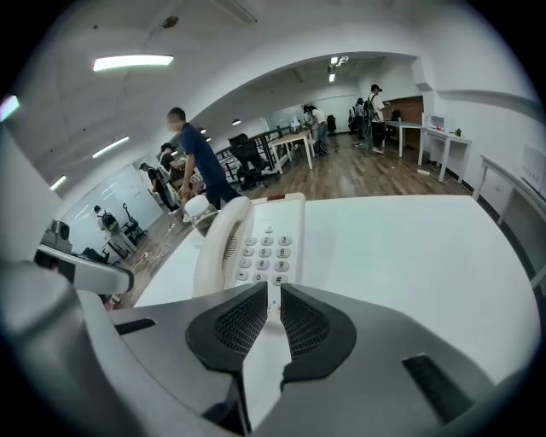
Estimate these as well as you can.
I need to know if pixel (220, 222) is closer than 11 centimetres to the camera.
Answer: No
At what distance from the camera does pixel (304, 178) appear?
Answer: 230.9 centimetres
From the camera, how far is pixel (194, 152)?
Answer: 101.6 centimetres
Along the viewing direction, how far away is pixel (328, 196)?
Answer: 162.9 centimetres
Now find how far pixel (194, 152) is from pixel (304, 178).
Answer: 186.3 centimetres
